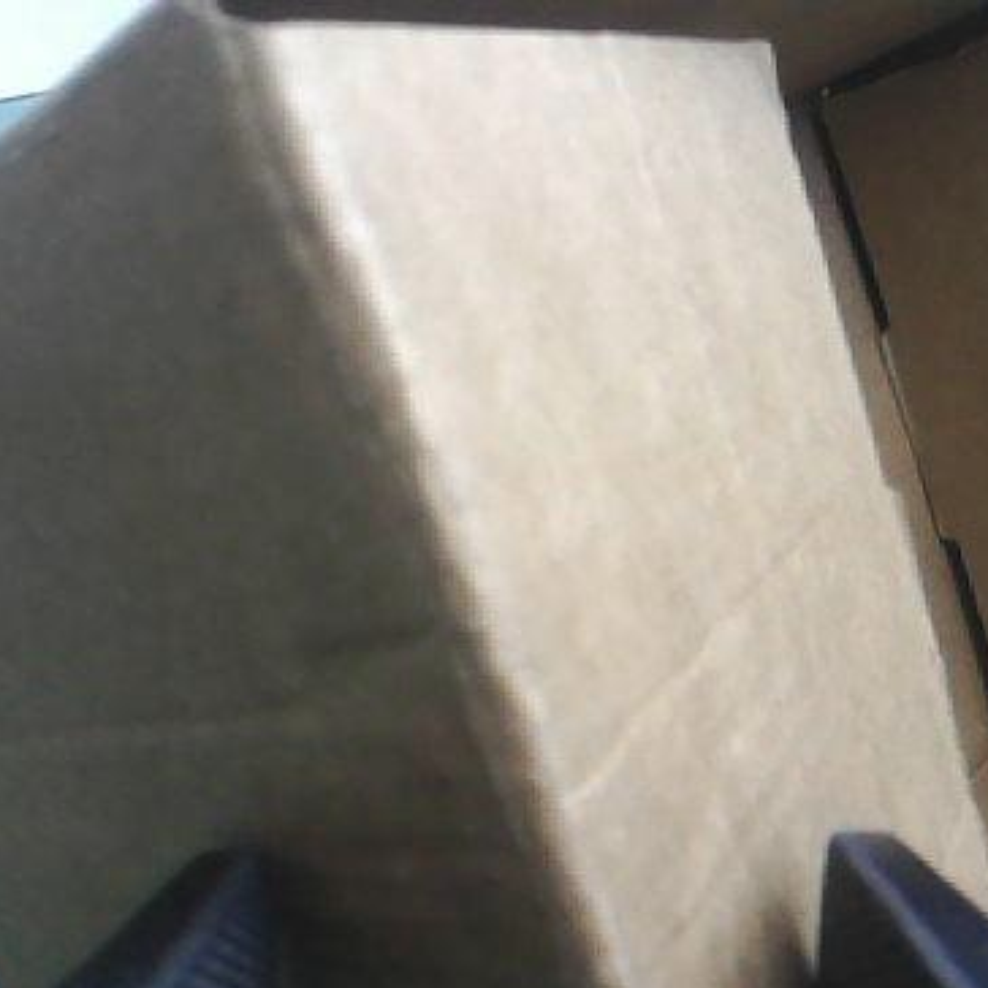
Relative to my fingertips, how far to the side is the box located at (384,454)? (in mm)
I'd say 12 mm left.
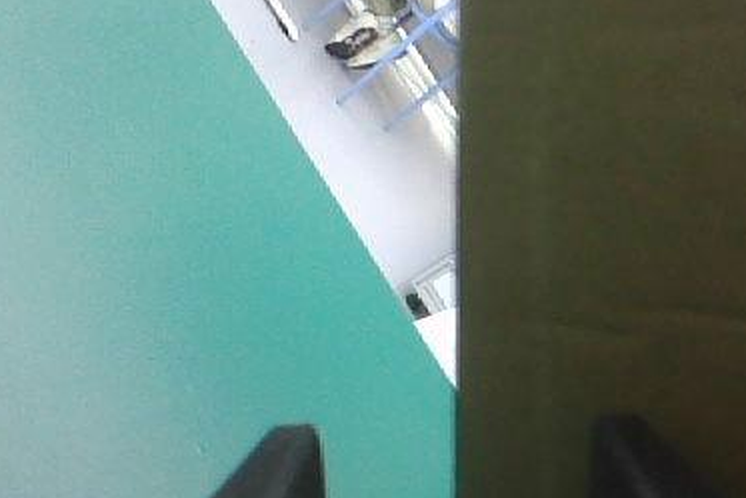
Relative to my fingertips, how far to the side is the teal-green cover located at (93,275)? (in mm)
I'd say 171 mm left.
